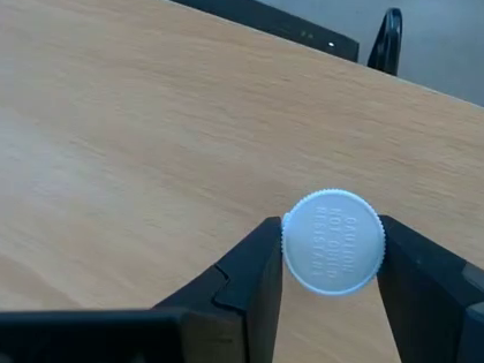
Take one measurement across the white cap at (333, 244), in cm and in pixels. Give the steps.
Real span ≈ 2.6 cm
Edges: (333, 189), (333, 295)
Span in the image = 295 - 189 = 106 px
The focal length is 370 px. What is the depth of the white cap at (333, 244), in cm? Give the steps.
Depth = focal length * real span / span in the image = 370 * 2.6 / 106 = 9.1 cm
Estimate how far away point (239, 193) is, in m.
0.163
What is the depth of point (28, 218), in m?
0.167
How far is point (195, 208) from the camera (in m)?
0.163
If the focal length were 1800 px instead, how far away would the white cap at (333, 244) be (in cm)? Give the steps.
Depth = focal length * real span / span in the image = 1800 * 2.6 / 106 = 44.2 cm
